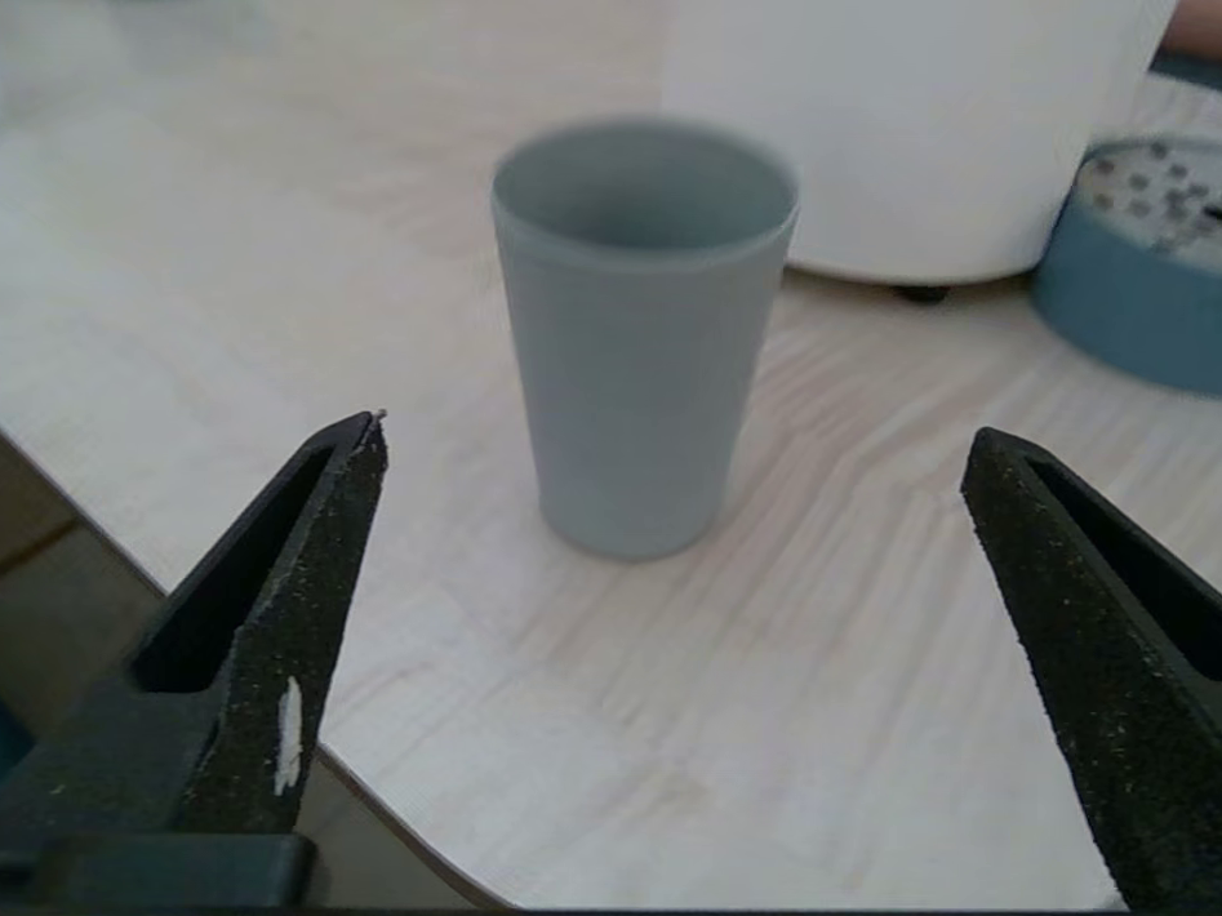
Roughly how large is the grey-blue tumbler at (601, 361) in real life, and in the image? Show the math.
True size ~ 13.7 cm
Endpoints: (556, 535), (666, 119)
Size in pixels = sqrt((666 - 556)**2 + (535 - 119)**2) = 430 px
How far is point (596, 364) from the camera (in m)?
0.227
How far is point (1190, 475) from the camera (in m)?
0.309
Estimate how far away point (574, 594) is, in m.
0.279
